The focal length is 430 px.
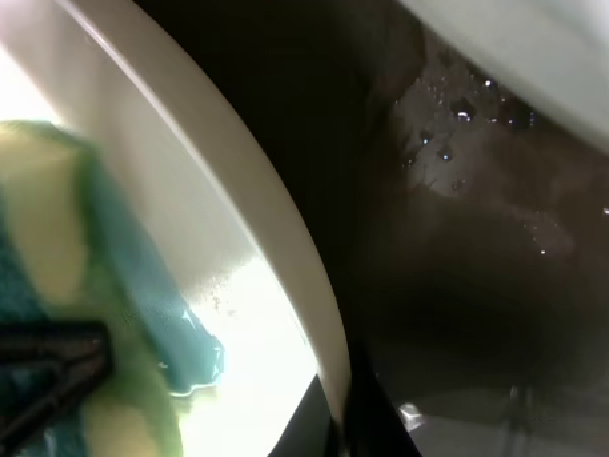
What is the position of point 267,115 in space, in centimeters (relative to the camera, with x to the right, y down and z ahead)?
(-0.7, -2.1, 7.9)

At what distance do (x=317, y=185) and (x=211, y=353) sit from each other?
63 mm

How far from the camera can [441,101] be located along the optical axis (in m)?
0.06

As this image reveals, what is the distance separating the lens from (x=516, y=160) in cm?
5.8

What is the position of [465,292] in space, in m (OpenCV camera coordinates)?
(0.028, 0.011, 0.072)

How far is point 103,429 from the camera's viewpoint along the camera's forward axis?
126 mm

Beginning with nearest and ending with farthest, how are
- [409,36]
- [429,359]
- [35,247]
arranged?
[409,36], [429,359], [35,247]

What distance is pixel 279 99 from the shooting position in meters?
0.08

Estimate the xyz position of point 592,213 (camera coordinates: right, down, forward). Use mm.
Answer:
(39, -2, 55)

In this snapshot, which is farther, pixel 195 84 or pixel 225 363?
pixel 225 363

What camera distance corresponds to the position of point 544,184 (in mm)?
57

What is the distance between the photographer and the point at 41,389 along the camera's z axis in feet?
0.38

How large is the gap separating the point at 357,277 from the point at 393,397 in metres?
0.03

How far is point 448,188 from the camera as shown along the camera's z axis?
6.6 centimetres

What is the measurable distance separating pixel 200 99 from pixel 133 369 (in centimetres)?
8.5

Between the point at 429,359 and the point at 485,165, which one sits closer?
the point at 485,165

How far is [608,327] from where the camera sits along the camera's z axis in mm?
60

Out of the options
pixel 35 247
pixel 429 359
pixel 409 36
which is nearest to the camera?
pixel 409 36

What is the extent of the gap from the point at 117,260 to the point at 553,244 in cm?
10.6

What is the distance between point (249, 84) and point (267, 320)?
0.179 ft

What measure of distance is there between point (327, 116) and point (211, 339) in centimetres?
7.1

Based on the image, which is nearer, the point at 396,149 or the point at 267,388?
the point at 396,149

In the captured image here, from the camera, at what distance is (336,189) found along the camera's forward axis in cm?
7.8
